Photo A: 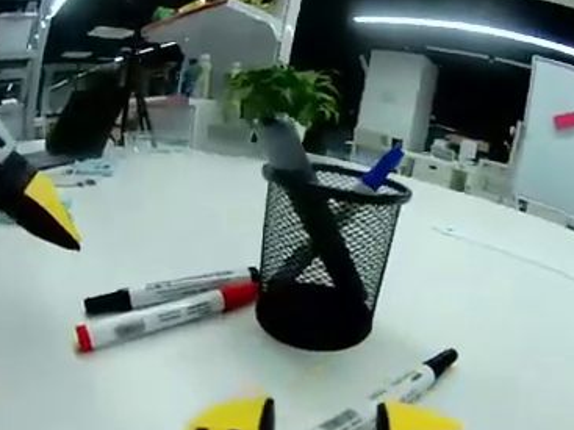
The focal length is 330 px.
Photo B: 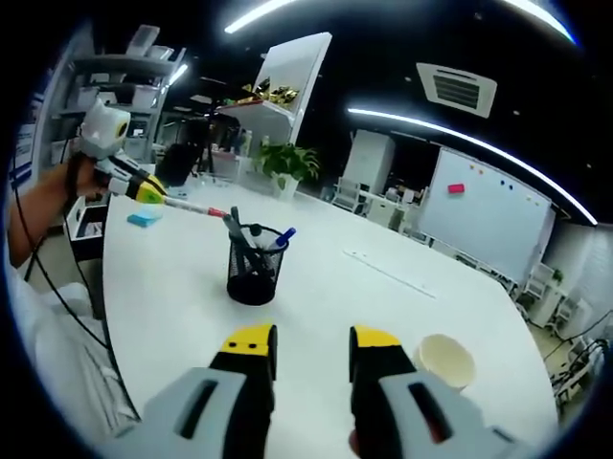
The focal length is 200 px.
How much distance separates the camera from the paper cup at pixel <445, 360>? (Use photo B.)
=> 13.2 centimetres
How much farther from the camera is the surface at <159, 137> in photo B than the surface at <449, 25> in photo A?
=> 163.9 centimetres
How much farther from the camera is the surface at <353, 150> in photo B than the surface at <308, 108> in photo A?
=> 453.8 centimetres
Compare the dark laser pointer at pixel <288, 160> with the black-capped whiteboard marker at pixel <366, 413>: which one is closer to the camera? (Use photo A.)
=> The black-capped whiteboard marker
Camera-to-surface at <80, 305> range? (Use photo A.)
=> 18.9 centimetres
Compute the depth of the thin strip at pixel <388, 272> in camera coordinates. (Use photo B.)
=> 52.3 centimetres
